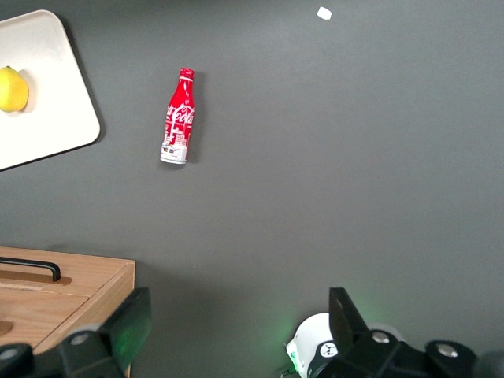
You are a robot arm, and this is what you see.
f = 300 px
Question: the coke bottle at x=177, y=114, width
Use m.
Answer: Just about 0.052 metres.

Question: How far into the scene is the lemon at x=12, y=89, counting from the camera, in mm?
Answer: Depth: 585 millimetres.

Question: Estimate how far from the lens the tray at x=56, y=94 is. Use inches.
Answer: Its depth is about 24.7 inches.

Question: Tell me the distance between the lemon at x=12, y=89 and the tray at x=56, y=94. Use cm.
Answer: Just about 7.2 centimetres.

